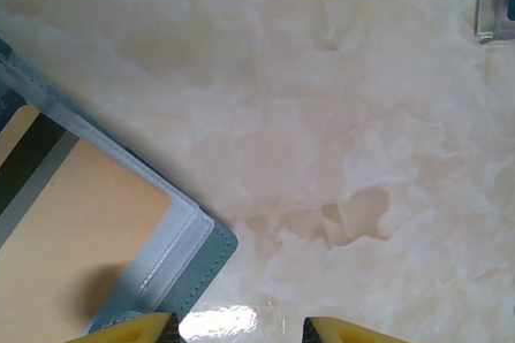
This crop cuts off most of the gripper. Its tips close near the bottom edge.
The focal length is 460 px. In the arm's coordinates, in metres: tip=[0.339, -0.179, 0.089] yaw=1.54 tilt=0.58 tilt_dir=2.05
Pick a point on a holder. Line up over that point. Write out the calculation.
Holder: at (211, 243)
Spot straight below the gripper: (146, 245)
Gap right in the picture ~ 0.025 m
Gap up in the picture ~ -0.005 m
Picture right, in the arm's axes = (cos(yaw), sin(yaw)) = (cos(1.54), sin(1.54)) = (0.031, 1.000)
Picture up, in the arm's axes = (-sin(yaw), cos(yaw)) = (-1.000, 0.031)
Move = gap right * picture right + gap up * picture up = 0.025 * (0.031, 1.000) + (-0.005) * (-1.000, 0.031) = (0.006, 0.025) m
Goal = tip + move = (0.339, -0.179) + (0.006, 0.025) = (0.345, -0.154) m
Distance to move = sqrt(0.006**2 + 0.025**2) = 0.026 m
Lined up to begin with (within 0.02 m)? 0.026 >= 0.02, so no
